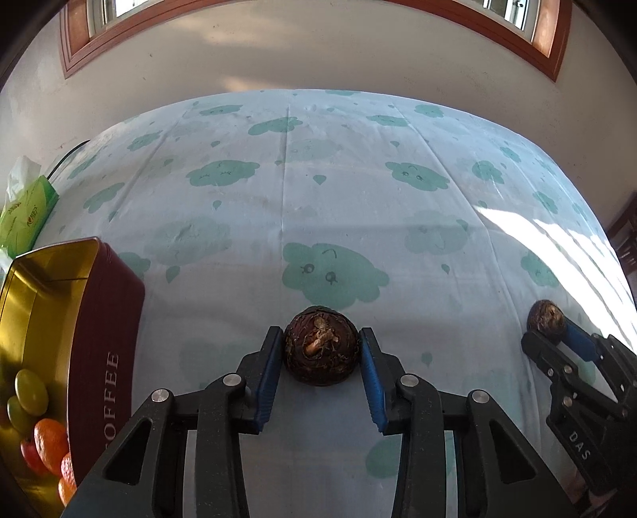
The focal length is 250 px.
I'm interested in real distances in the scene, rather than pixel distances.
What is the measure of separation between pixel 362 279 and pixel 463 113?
0.461 metres

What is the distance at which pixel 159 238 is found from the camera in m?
0.159

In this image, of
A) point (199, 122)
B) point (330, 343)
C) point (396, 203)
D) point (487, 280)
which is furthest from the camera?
point (199, 122)

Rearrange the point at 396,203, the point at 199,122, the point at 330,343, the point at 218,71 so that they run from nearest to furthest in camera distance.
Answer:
the point at 330,343 → the point at 396,203 → the point at 199,122 → the point at 218,71

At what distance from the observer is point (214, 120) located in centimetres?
26.9

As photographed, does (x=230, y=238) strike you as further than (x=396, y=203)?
No

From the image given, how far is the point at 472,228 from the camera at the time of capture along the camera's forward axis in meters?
0.180

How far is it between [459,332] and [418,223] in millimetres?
89

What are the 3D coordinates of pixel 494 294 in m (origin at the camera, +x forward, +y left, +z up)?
(0.148, -0.130, -0.018)

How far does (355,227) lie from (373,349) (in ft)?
0.323

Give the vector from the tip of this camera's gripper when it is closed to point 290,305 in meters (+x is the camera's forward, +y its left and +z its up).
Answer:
(0.008, 0.016, 0.015)

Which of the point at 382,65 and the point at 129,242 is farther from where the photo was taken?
the point at 382,65

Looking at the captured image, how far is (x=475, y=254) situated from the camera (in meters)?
0.166

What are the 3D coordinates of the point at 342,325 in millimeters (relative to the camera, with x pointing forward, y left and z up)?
(108, -10, -25)

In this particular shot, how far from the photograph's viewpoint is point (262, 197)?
0.605 ft

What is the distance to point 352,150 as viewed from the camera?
0.748 ft

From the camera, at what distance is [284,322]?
133 mm

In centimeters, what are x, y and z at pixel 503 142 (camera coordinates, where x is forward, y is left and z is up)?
(31.7, -34.8, 24.0)

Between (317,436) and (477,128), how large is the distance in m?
0.505

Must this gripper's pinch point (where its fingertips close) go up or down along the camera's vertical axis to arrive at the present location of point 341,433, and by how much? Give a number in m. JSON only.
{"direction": "down", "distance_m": 0.047}

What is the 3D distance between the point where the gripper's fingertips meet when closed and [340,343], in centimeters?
3.0

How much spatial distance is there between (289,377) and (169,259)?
0.116m

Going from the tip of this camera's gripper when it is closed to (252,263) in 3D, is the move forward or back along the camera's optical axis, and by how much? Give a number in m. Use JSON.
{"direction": "forward", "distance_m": 0.021}

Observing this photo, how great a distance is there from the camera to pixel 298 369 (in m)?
0.102

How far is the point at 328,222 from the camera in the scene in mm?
173

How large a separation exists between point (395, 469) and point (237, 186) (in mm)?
229

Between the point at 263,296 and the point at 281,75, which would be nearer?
the point at 263,296
